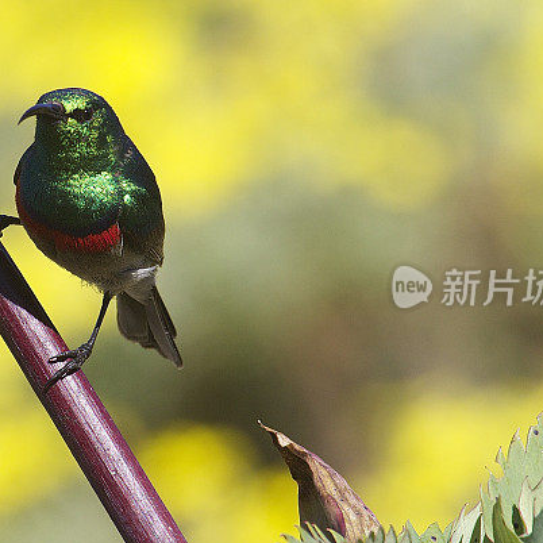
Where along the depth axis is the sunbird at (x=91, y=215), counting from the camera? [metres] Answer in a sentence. Relative to the camera, the sunbird at (x=91, y=215) sits at a depth of 0.513 metres.
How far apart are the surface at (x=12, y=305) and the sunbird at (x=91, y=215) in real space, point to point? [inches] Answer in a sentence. In the real scene, the surface at (x=12, y=305) and the sunbird at (x=91, y=215) are separated by 7.0 inches, point to point.
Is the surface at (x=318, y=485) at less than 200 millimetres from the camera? no
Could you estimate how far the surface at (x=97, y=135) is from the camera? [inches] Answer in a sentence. The surface at (x=97, y=135) appears at a camera distance of 19.7 inches.
